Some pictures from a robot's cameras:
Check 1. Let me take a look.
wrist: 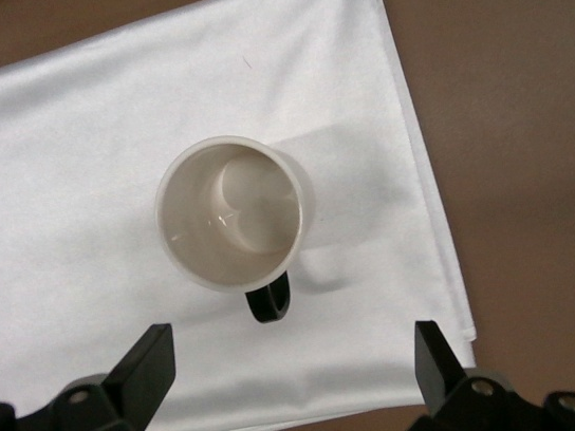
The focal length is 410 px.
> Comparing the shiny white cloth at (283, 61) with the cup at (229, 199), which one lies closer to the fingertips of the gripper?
cup
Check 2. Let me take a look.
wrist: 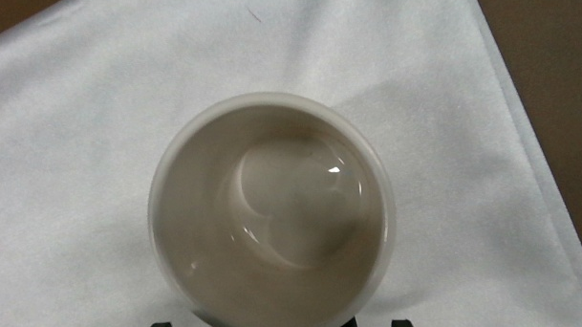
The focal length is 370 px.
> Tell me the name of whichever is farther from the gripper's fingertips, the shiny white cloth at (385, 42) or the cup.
shiny white cloth
